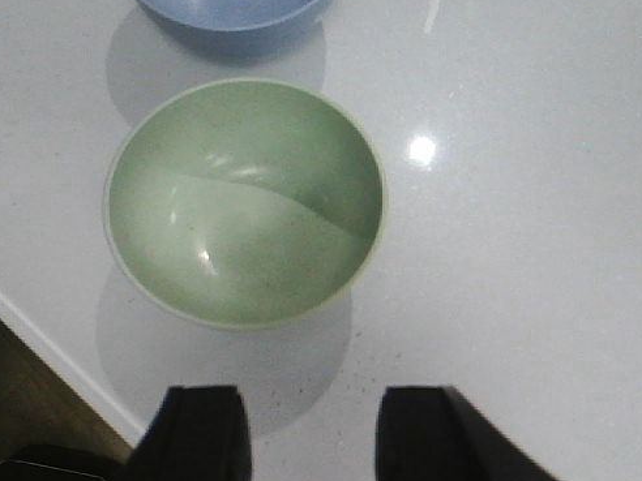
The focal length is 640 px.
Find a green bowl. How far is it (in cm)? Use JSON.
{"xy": [244, 198], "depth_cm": 35.3}
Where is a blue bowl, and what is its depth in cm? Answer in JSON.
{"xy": [221, 9], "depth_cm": 41.9}
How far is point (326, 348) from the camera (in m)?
0.339
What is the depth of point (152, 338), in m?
0.342
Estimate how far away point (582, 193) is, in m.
0.371
